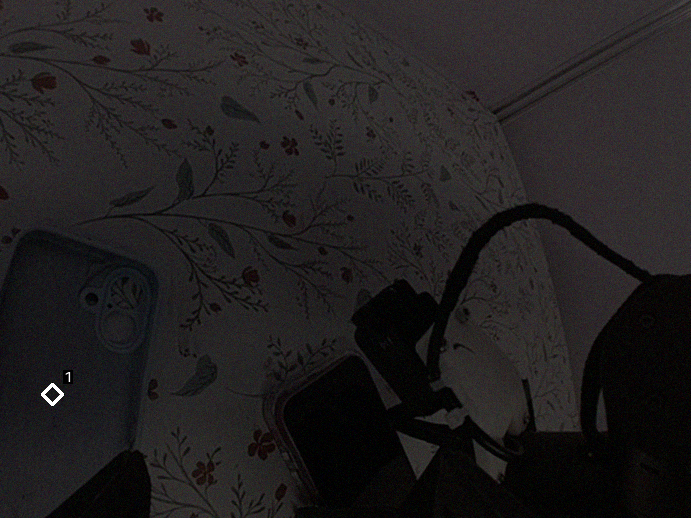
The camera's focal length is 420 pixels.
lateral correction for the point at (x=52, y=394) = left by 101 mm
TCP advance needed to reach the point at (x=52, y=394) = 52 mm
